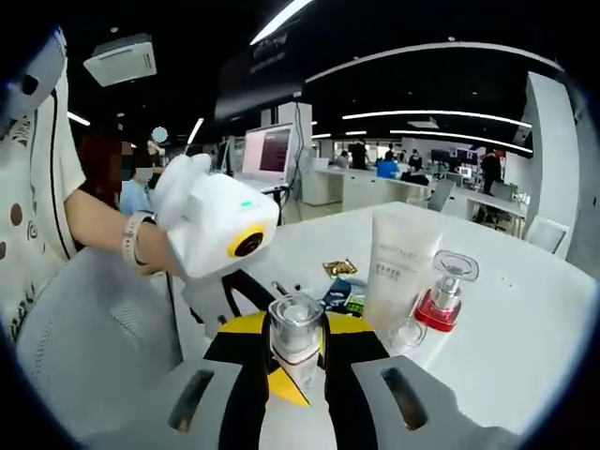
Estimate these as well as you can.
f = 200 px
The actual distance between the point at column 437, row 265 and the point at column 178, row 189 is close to 18cm.
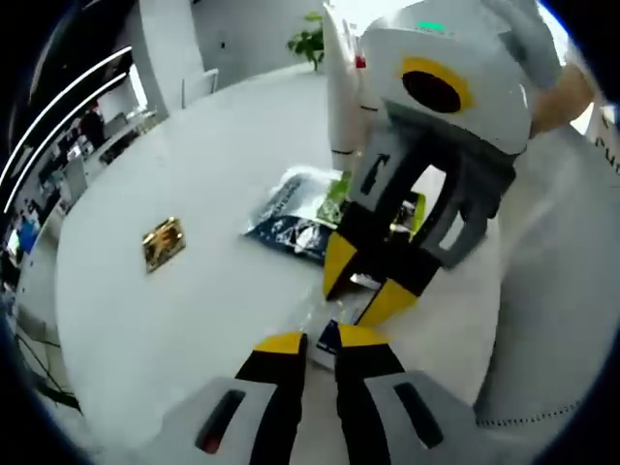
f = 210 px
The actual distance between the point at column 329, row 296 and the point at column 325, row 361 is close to 5cm.
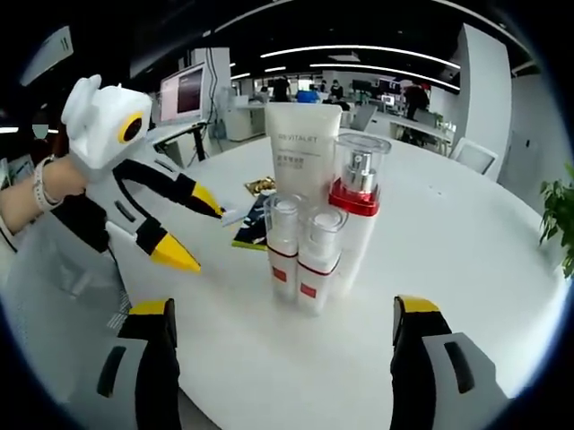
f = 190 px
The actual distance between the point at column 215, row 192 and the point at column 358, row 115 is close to 218cm.
